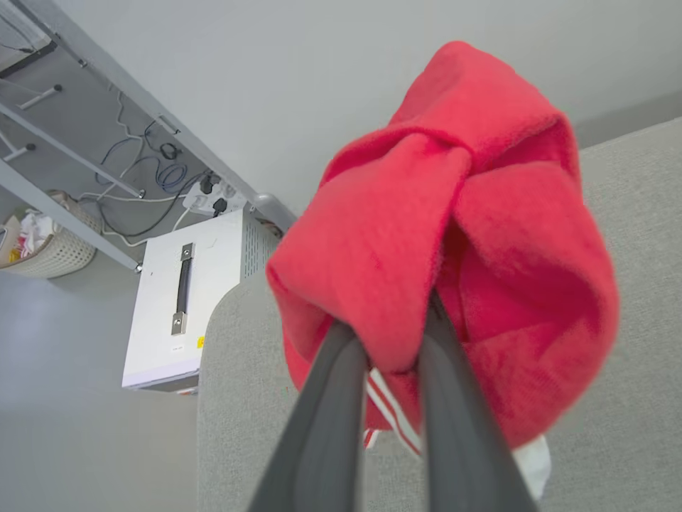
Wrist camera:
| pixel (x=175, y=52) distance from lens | 16.2 inches |
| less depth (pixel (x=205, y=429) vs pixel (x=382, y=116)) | pixel (x=205, y=429) |
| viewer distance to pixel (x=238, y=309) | 17.5 inches |
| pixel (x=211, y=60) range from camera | 16.6 inches |
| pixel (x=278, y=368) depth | 14.8 inches |
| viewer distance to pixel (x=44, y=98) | 77.6 inches |
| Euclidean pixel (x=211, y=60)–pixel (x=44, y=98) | 87.9 inches |
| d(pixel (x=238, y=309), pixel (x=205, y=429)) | 5.3 inches |
